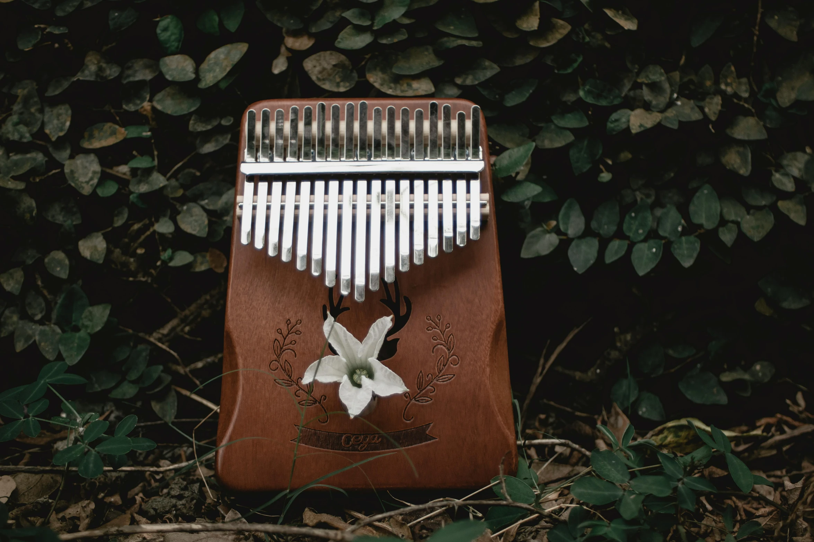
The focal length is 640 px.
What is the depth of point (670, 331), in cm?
38.4
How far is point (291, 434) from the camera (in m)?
0.30
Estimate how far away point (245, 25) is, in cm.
36.8
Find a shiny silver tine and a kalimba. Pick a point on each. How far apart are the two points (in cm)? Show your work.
Shiny silver tine: pixel (247, 182), depth ≈ 30.6 cm
Kalimba: pixel (399, 280), depth ≈ 31.3 cm
Difference in the image plane ≈ 8.6 cm
Depth difference = 31.3 - 30.6 = 0.7 cm
Total distance = √(difference in the image plane² + depth difference²) = √(8.6² + 0.7²) = 8.6 cm
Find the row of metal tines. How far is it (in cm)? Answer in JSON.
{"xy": [365, 224], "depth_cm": 30.1}
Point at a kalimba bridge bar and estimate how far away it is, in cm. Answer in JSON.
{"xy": [356, 179], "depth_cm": 30.8}
